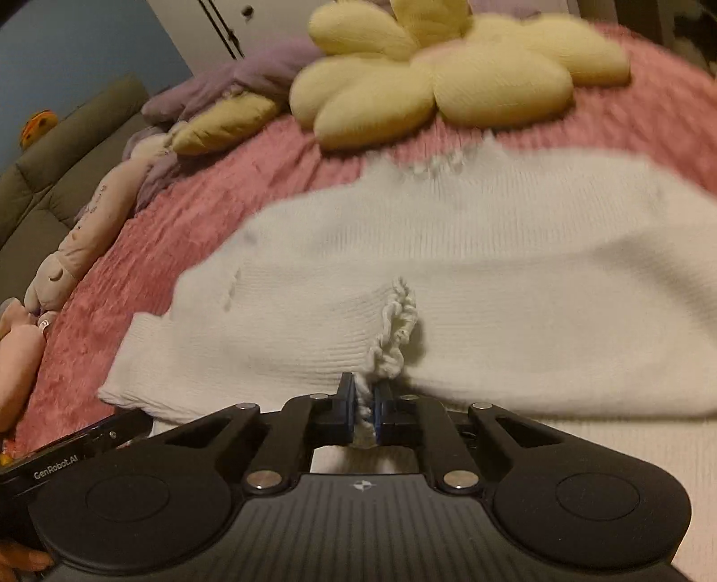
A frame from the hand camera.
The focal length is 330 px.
<question>What's the z-distance of the yellow flower cushion at 426,81 from the camera? (Unit: cm)</question>
<answer>32.7</answer>
<question>What's the length of the vector from the yellow flower cushion at 426,81 to pixel 379,29? (Unit: cm)</question>
<answer>22.7</answer>
<question>Which one's nearer, pixel 379,29 or pixel 584,353?</question>
<answer>pixel 584,353</answer>
<question>Tell me the distance from the viewpoint to pixel 292,468. (Unit: cm)</question>
<answer>6.0</answer>
